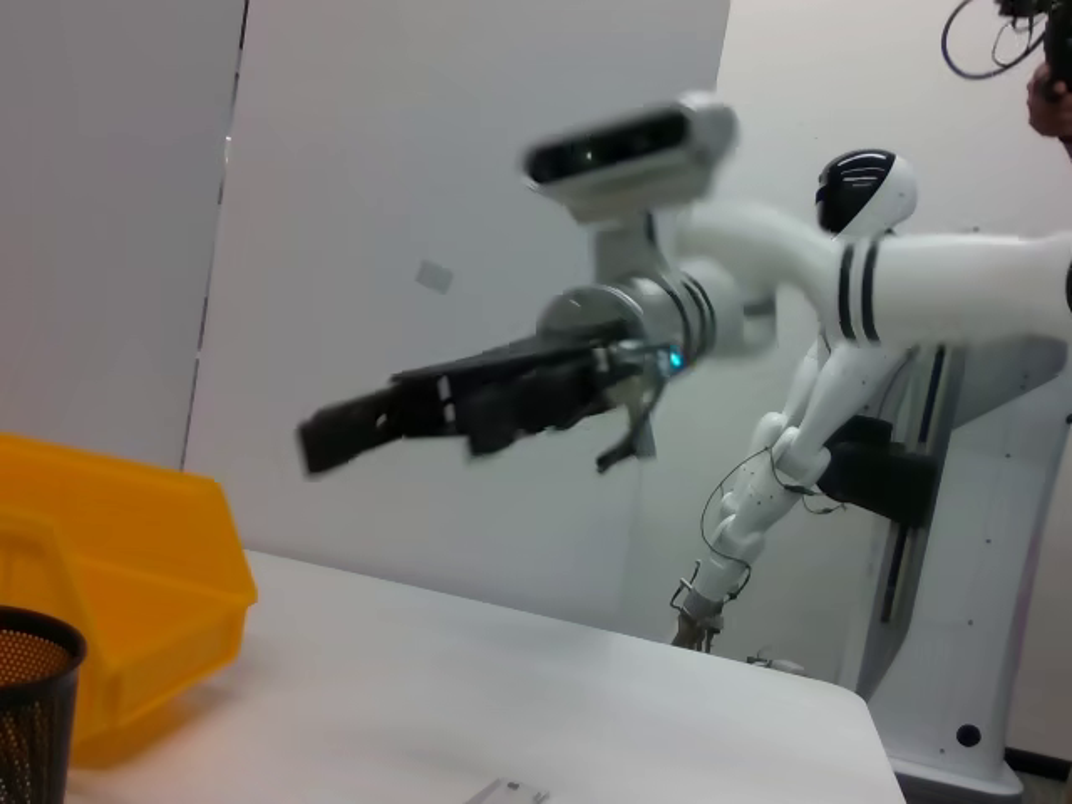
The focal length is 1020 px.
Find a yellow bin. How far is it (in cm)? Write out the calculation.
Pixel: (103, 570)
Edge pixels: (128, 461), (128, 757)
Size in pixels = 757 - 461 = 296 px
Physical size ≈ 16.5 cm
Depth = focal length · physical size / size in pixels = 1020 · 16.5 / 296 = 56.9 cm
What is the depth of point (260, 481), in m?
0.901
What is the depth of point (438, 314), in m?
0.868
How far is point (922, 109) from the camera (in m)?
2.513
